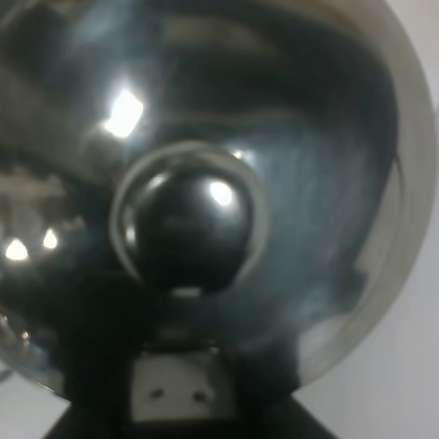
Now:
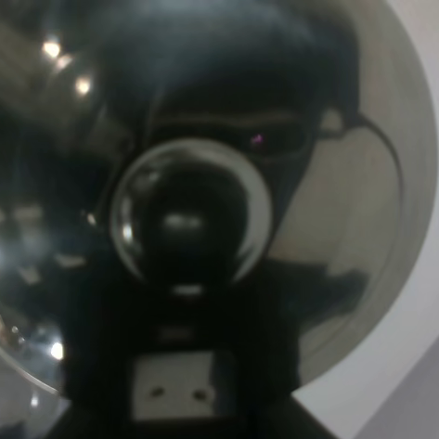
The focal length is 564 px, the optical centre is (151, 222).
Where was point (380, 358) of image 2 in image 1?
out of view
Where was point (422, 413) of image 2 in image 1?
out of view
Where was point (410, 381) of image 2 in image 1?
out of view
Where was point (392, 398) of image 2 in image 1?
out of view
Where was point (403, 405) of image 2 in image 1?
out of view
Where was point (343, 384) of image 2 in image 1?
out of view
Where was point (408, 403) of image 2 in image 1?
out of view
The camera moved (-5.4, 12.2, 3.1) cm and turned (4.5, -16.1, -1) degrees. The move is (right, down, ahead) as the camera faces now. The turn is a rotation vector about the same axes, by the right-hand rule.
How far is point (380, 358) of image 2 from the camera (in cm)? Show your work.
Match in image 1: out of view, so can't triangulate
Depth ≈ 38.2 cm
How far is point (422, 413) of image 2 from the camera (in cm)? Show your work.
Match in image 1: out of view, so can't triangulate
Depth ≈ 39.1 cm
